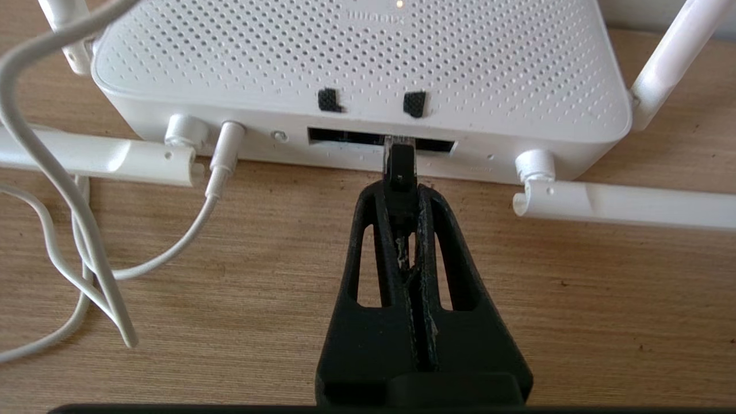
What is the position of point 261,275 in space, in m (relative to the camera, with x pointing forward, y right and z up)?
(0.146, -0.042, -0.025)

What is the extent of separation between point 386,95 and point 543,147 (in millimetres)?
64

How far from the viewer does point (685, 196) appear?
0.14 metres

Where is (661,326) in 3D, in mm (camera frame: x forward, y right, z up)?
(149, 117, -46)

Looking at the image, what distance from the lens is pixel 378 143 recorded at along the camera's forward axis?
0.15 metres

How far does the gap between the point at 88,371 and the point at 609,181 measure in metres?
0.23

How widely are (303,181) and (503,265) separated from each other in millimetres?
93

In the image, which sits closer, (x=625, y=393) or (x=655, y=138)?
(x=625, y=393)

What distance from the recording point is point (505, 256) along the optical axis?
15.7cm

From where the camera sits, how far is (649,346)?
14.5cm

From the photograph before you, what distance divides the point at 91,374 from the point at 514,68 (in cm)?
19.3

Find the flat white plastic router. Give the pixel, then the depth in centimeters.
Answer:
(368, 63), 14.4 centimeters

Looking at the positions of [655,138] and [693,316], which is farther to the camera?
[655,138]

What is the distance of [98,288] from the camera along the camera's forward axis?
5.47 inches

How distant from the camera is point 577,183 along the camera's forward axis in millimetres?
143

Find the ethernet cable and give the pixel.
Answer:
(400, 164)

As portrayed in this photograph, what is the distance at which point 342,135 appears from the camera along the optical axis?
151 millimetres

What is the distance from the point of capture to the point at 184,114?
139mm
